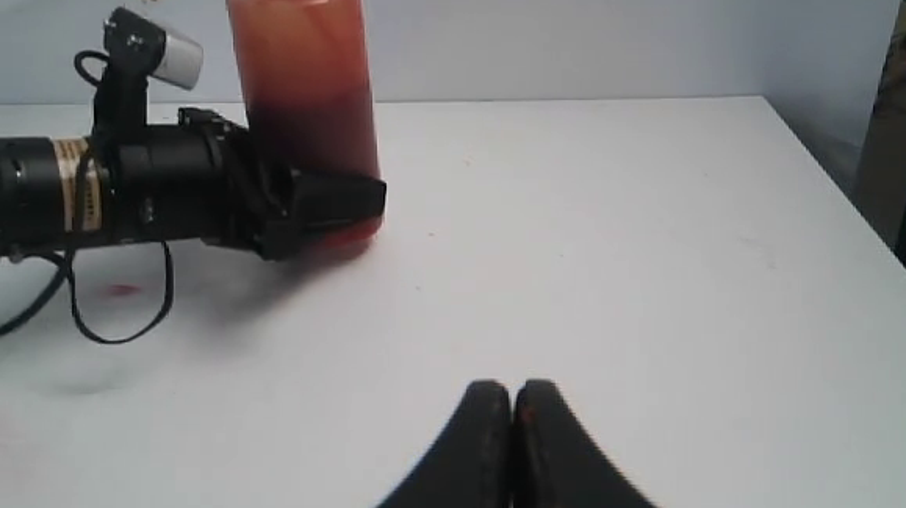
Which side would I find the bottle on relative to my fingers, left or right?
(A) right
(B) left
-> B
What's the forward offset of the bottle from the fingertips along the tool axis?
(A) 0.96 m
(B) 0.19 m
(C) 0.56 m
(D) 0.33 m
-> D
Up or down, going by the wrist camera, to point the end effector at the bottle?
(A) up
(B) down
-> A
